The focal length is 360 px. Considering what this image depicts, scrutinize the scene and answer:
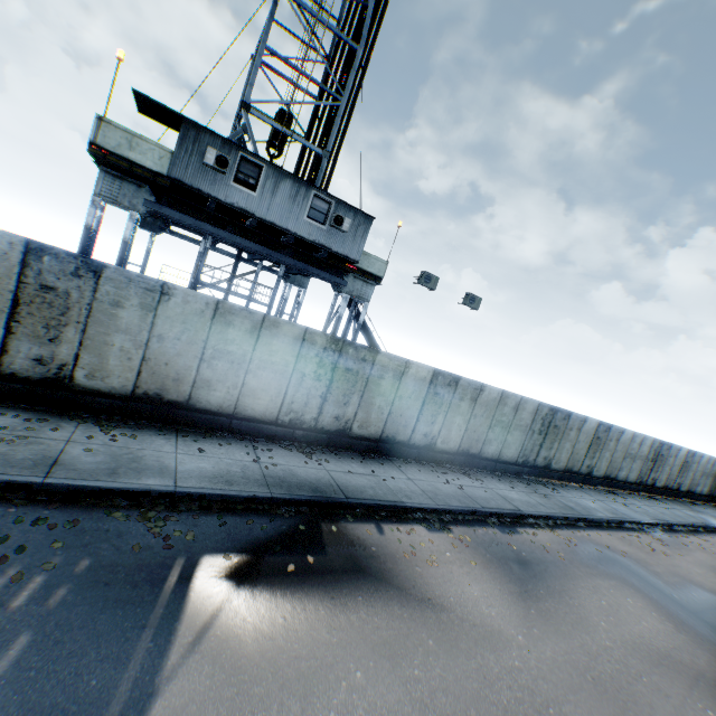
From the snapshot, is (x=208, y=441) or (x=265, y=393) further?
(x=265, y=393)

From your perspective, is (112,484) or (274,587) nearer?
(274,587)

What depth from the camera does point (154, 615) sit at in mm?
4375

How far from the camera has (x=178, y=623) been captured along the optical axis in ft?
14.4

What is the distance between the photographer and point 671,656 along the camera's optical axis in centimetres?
713

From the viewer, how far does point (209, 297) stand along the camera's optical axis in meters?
8.83

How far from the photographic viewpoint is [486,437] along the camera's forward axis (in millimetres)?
14422

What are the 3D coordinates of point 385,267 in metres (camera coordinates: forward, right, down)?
(16.09, 1.23, -4.05)

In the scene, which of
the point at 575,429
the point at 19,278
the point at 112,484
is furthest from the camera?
the point at 575,429

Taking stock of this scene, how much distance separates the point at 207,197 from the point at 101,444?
811 cm

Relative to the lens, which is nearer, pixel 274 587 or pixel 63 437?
pixel 274 587

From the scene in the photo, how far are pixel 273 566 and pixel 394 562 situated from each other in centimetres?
250

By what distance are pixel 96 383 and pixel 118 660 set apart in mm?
6212

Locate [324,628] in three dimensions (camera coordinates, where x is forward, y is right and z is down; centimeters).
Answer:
(503, -46, 379)

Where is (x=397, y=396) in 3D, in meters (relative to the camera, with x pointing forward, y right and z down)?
(12.03, 1.33, 1.30)

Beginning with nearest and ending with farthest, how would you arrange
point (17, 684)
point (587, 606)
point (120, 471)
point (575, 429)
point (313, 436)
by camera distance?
point (17, 684) < point (120, 471) < point (587, 606) < point (313, 436) < point (575, 429)

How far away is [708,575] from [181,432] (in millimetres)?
17729

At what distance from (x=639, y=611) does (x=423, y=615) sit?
6292mm

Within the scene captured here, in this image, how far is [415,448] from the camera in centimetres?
1290

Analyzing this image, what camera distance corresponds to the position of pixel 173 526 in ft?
19.6

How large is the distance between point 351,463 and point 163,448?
5.10 metres

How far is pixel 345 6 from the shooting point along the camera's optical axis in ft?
65.5

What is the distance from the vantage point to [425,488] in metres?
10.8
